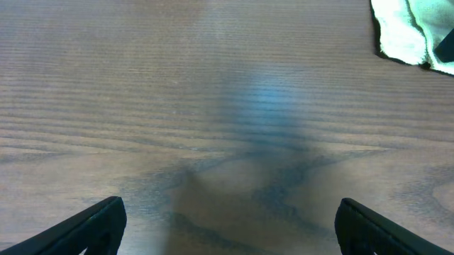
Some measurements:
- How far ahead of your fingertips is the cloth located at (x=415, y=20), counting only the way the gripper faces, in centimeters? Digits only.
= 20.2
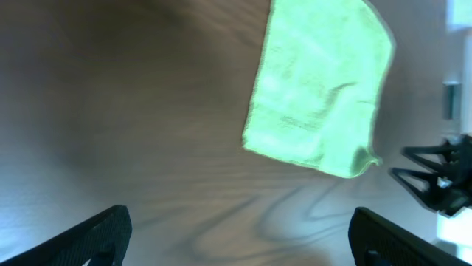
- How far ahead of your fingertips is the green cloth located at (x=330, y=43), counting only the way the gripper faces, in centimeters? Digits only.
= 33.5
